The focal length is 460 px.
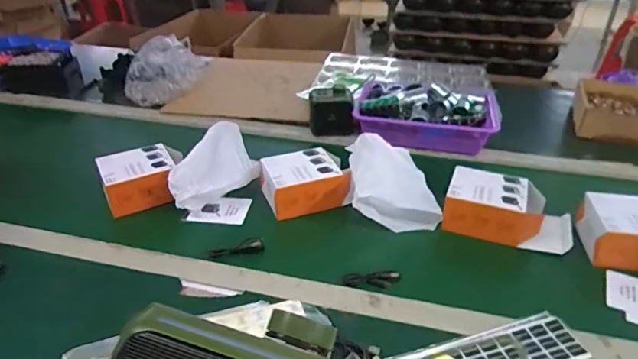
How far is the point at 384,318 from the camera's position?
1.812 feet

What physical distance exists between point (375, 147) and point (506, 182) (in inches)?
8.47

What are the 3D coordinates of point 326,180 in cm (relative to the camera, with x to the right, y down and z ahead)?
(1.1, 0.2, 72.6)

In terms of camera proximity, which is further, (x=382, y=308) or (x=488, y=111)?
(x=488, y=111)

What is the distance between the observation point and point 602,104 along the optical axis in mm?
1017

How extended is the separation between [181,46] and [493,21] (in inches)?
67.16

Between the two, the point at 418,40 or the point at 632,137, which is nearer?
the point at 632,137

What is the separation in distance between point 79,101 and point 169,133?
0.970ft

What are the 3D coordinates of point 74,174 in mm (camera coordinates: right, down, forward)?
(-426, -9, 806)

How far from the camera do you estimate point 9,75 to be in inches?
45.19

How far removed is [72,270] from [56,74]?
726mm

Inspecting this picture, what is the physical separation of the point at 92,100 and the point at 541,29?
2145 mm

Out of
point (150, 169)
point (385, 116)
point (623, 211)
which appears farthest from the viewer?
point (385, 116)

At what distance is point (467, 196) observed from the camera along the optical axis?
0.68 m

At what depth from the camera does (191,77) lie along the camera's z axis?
3.711 ft

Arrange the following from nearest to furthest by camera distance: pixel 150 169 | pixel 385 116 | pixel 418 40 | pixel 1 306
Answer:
1. pixel 1 306
2. pixel 150 169
3. pixel 385 116
4. pixel 418 40

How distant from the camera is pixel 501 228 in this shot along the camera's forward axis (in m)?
0.68

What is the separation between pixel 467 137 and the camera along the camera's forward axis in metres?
0.86

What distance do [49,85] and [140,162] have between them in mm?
582

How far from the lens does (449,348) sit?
50.5 cm

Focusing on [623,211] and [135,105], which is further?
[135,105]

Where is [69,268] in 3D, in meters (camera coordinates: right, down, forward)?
(-0.330, 0.118, 0.612)

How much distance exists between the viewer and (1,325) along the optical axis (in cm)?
54.1
